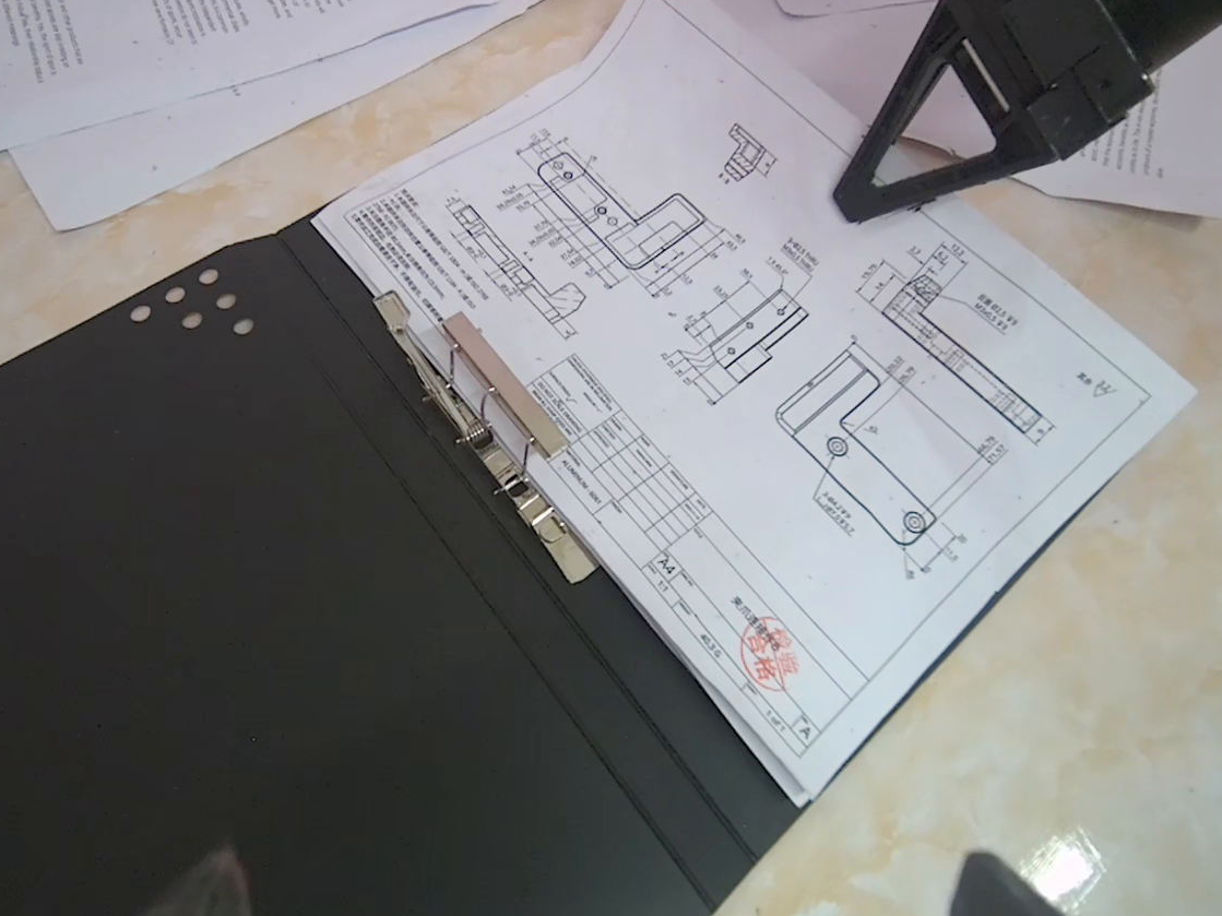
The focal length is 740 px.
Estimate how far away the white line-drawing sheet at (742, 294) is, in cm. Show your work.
True size ≈ 30.1 cm
Opposite edges: (560, 75), (993, 595)
Size in the image = √((993 - 560)² + (595 - 75)²) = 677 px
Depth = focal length × true size / size in the image = 740 × 30.1 / 677 = 32.9 cm
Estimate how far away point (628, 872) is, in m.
0.23
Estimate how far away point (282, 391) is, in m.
0.29
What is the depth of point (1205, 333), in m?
0.33
